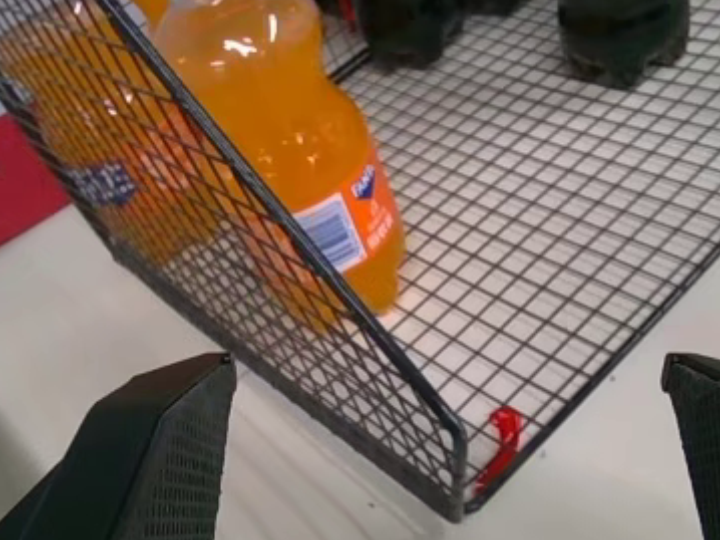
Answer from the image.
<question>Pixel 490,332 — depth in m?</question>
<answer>It's roughly 0.298 metres from the lens.</answer>
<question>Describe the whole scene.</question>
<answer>Bottles of orange drink stand by the mesh side of a black wire basket or rack, with dark objects farther back. A small red strip lies near the front corner, and the surface below is white. Dark gripper fingers show at the left and right edges of the photo.</answer>
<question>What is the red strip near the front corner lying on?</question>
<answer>The wire mesh bottom</answer>
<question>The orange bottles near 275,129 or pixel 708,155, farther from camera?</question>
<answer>It would be pixel 708,155.</answer>
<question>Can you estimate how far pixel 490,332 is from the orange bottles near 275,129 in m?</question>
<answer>It's about 0.109 metres.</answer>
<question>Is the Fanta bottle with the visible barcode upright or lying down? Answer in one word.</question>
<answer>Upright</answer>
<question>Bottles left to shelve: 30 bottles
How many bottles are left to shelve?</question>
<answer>30 bottles</answer>
